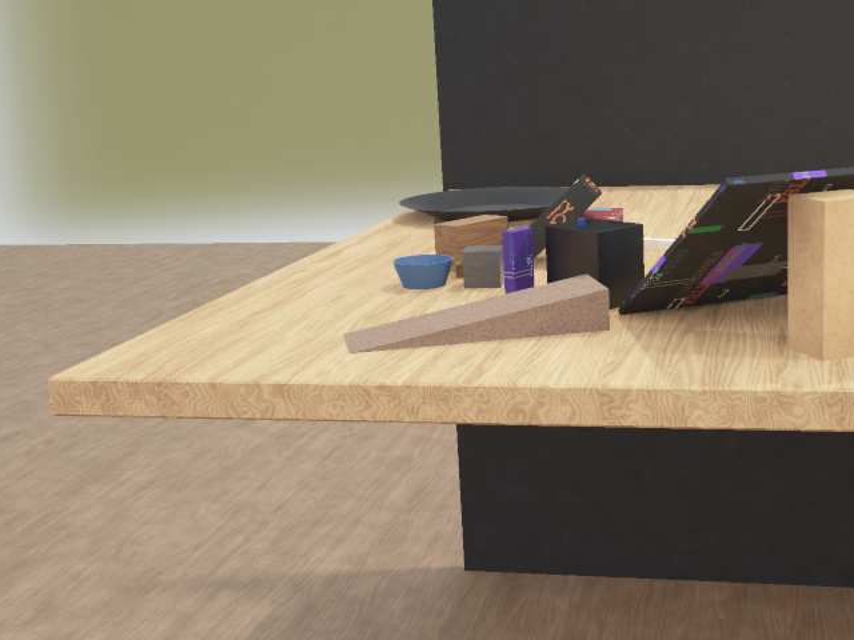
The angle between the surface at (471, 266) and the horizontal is 90°.
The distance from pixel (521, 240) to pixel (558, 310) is 14.0 cm.
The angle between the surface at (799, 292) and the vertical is 0°.
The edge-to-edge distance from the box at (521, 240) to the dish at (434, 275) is 9.8 cm.
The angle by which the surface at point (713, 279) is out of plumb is 55°.
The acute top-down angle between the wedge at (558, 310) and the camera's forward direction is 83°.
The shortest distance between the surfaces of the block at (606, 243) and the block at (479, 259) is 8.6 cm.
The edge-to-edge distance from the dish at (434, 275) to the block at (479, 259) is 1.3 cm.
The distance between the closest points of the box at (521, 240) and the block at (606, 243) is 1.8 cm.
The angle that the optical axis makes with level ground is 12°.
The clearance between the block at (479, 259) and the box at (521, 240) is 5.7 cm.
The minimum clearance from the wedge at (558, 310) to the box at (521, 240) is 5.8 cm.
